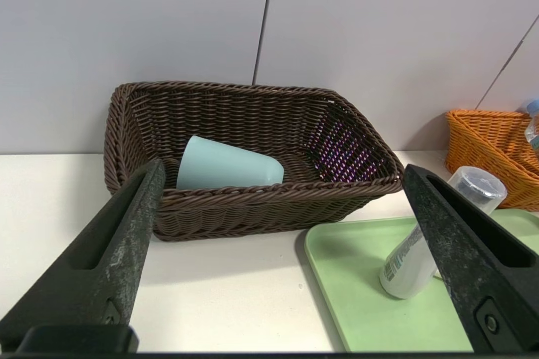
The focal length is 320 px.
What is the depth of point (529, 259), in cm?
7.6
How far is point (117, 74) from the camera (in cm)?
37.1
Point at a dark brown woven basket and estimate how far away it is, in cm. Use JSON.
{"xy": [296, 123], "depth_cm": 46.1}
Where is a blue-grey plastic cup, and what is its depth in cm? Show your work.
Pixel: (219, 165)
Opposite edges: (180, 162), (279, 162)
Span in the image = 279 - 180 = 99 px
Real span ≈ 10.3 cm
Distance = focal length × real span / span in the image = 320 × 10.3 / 99 = 33.3 cm
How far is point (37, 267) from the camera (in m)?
0.297
